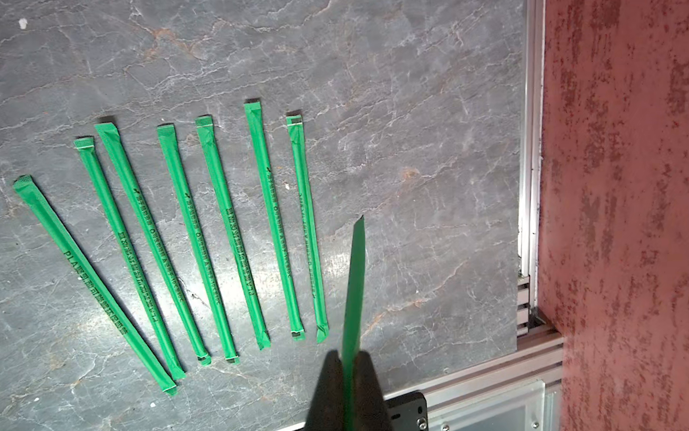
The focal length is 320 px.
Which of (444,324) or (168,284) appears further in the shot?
(444,324)

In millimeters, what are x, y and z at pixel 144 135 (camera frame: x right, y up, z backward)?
(-176, 66, -281)

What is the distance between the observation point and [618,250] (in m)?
0.351

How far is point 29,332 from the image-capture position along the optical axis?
31.0 cm

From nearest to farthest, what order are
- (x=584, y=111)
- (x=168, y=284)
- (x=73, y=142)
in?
(x=73, y=142)
(x=168, y=284)
(x=584, y=111)

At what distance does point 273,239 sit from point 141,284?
0.128 metres

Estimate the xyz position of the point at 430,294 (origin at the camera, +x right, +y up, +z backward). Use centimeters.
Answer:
(10.6, -8.9, -39.5)

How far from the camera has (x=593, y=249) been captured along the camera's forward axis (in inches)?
15.06

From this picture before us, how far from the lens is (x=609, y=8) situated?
29.9cm

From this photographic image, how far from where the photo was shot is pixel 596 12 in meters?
0.312

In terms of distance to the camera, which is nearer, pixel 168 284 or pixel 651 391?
pixel 168 284

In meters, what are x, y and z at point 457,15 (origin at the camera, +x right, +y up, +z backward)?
(0.114, 0.189, -0.306)

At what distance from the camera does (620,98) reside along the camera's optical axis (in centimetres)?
31.1

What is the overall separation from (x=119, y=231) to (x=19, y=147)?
9.6 centimetres

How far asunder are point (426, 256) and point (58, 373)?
39.0cm

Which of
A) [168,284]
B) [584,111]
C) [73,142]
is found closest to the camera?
[73,142]

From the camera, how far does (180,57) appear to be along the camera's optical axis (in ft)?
0.884

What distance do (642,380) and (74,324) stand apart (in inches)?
23.45

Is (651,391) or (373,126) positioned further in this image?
(651,391)

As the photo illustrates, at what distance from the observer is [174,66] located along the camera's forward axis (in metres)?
0.270

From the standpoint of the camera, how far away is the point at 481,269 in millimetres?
401

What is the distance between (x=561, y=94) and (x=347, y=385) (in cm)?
43.2

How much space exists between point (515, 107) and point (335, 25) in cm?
21.7
